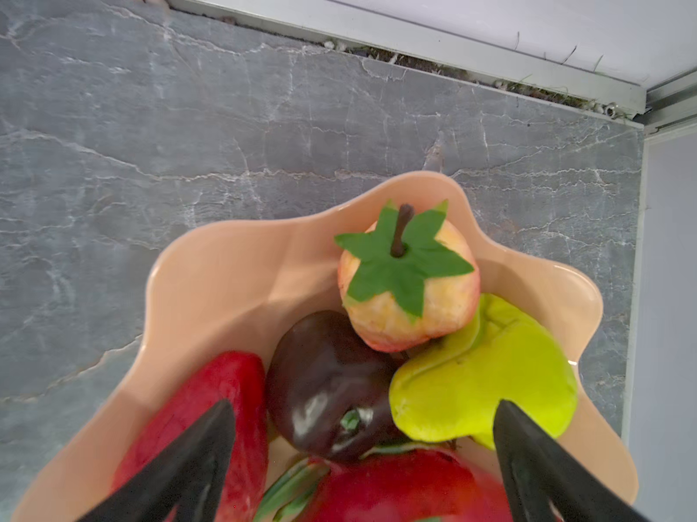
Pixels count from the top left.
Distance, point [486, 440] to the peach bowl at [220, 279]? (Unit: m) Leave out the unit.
0.13
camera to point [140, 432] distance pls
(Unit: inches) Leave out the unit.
5
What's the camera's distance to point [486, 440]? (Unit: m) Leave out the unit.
0.13
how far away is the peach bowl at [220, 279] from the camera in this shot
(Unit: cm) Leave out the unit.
12
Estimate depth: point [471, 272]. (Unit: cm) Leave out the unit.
10
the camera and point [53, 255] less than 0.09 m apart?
no
